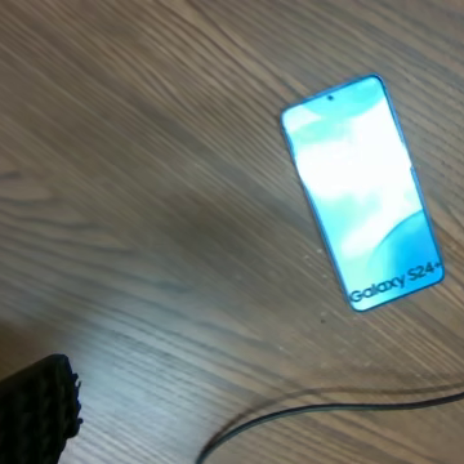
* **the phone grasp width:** 8 centimeters
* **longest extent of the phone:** 15 centimeters
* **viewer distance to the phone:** 29 centimeters
